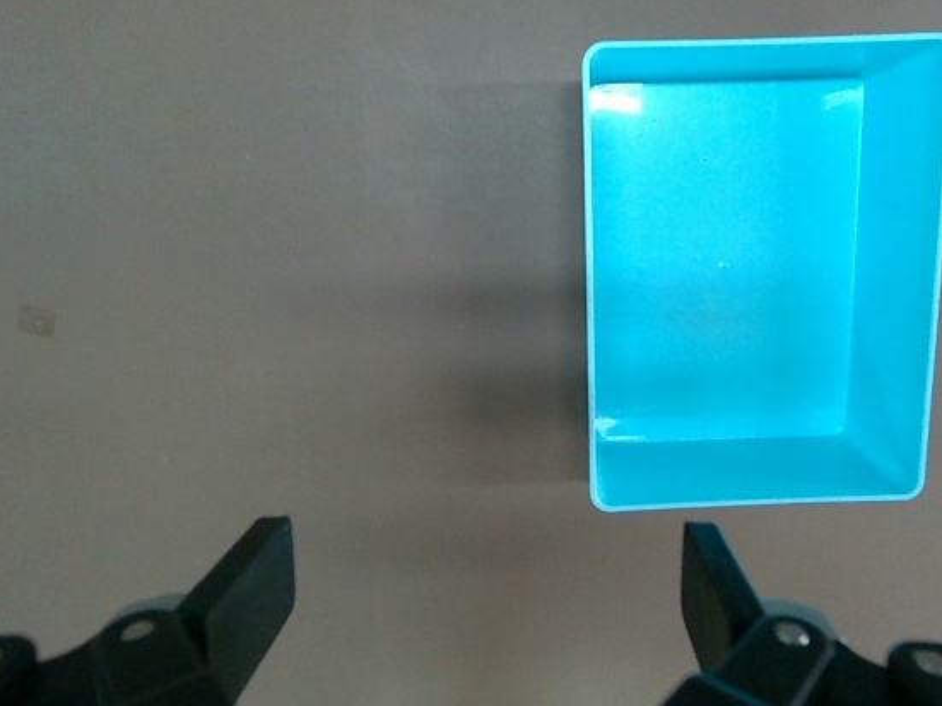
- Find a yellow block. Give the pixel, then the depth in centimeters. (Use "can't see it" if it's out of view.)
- can't see it
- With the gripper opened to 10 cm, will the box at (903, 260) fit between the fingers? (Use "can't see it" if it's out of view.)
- nope
